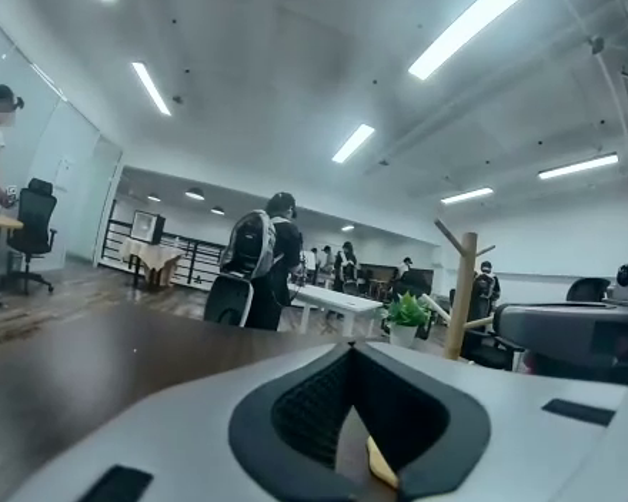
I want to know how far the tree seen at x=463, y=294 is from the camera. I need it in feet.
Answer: approx. 0.8 feet
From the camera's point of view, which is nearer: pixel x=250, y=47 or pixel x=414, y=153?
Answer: pixel x=250, y=47
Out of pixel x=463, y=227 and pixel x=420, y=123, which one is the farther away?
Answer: pixel x=463, y=227
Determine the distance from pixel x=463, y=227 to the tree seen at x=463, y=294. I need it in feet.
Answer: approx. 20.6 feet
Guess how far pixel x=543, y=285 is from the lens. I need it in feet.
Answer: approx. 9.6 feet
